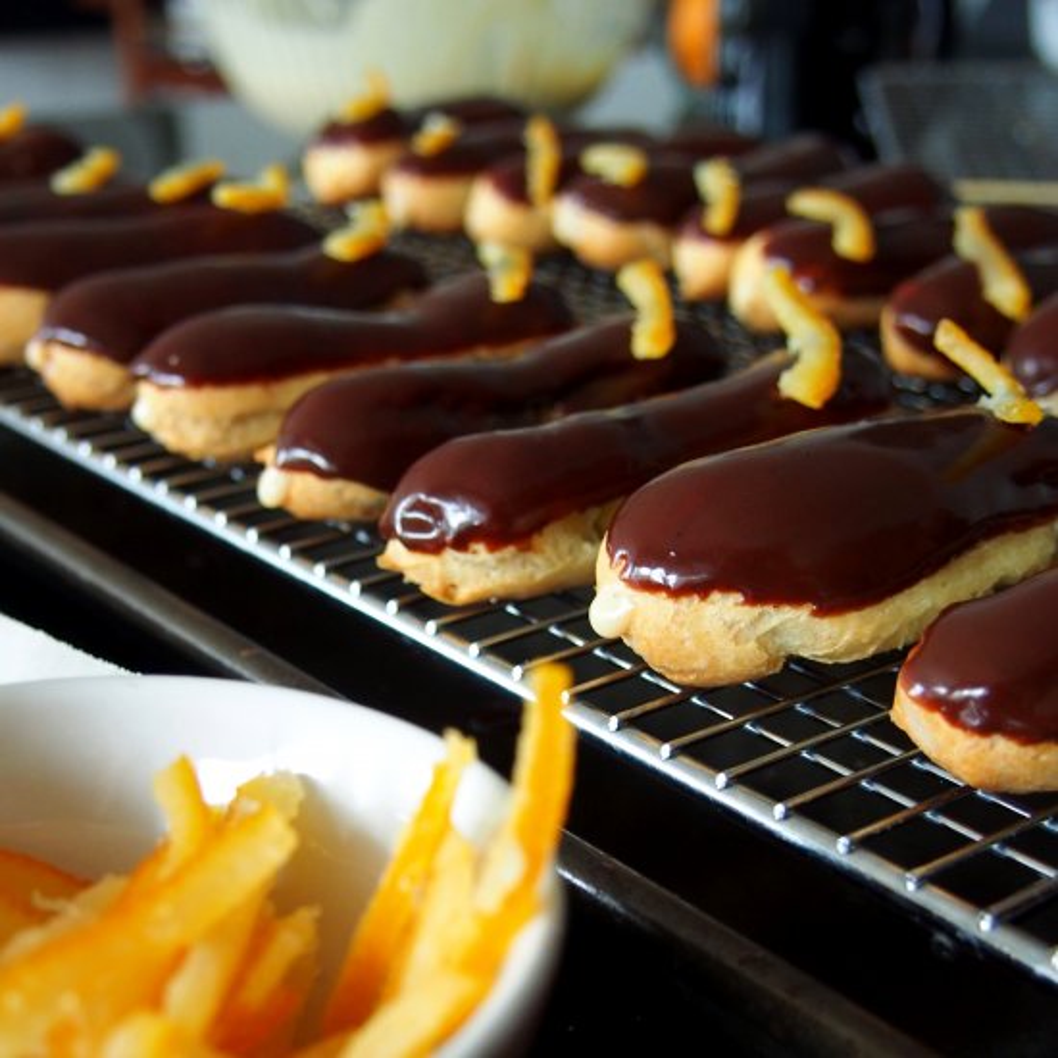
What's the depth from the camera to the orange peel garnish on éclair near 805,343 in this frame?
Maybe 22.5 in.
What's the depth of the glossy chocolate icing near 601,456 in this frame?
Maybe 21.0 in.
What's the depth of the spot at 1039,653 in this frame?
Maybe 17.8 in.
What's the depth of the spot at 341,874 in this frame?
Maybe 16.0 in.
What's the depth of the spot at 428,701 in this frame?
Maybe 20.6 in.
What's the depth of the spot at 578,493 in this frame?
Maybe 20.9 in.
